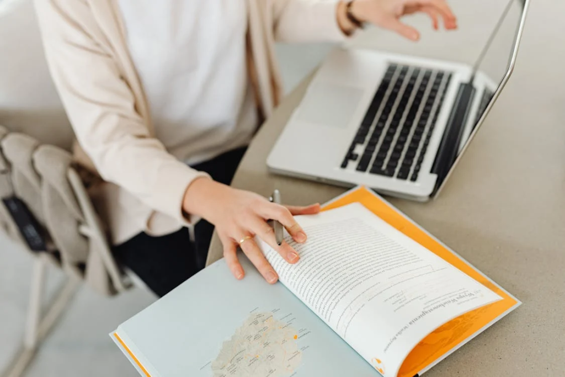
camera to the silver pen distance pls 1.11 metres
How far away does the laptop keyboard sit from the point where this was shot? 1.35 metres
Is the separation between the laptop trackpad and the camera under 0.71 metres? Return a boolean. false
Camera-to-surface at (279, 27) range? 1.61 metres
Measure the laptop keyboard seen at (399, 122) to the laptop trackpad seen at (329, 104), straight line. 0.14 metres
